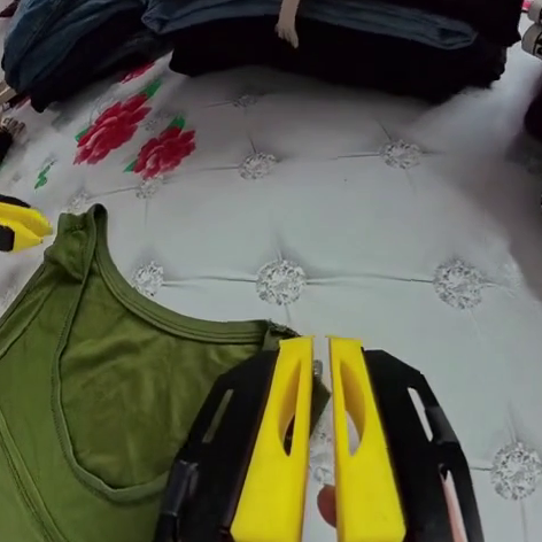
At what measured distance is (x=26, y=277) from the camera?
1.125 ft

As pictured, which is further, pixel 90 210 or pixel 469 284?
pixel 90 210

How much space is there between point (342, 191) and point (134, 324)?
191 mm

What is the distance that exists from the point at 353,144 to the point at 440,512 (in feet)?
0.896

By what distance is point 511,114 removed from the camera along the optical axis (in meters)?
0.242

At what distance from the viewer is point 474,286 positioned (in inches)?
7.13

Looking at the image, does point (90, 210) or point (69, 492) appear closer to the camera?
point (69, 492)

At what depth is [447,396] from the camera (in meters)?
0.156

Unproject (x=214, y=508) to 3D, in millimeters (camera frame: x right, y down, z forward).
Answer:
(-14, 49, 56)

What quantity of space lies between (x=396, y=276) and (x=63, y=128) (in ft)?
2.066

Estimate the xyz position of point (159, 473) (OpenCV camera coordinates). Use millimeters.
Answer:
(-80, 130, 182)

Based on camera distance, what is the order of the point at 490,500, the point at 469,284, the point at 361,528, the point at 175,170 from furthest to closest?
the point at 175,170 → the point at 469,284 → the point at 490,500 → the point at 361,528

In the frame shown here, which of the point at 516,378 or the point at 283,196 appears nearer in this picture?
the point at 516,378

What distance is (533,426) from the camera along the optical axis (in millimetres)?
131

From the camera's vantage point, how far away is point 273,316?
0.699 feet

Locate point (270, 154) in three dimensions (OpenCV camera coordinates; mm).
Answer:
(-2, -105, 289)

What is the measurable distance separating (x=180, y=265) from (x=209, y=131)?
0.165 meters

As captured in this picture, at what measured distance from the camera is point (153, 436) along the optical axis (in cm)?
19.6

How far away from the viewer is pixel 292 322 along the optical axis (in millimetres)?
207

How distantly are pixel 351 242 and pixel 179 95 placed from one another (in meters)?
0.334

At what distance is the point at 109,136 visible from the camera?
16.63 inches

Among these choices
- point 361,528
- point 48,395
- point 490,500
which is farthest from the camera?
point 48,395

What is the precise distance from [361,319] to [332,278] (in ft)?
0.114
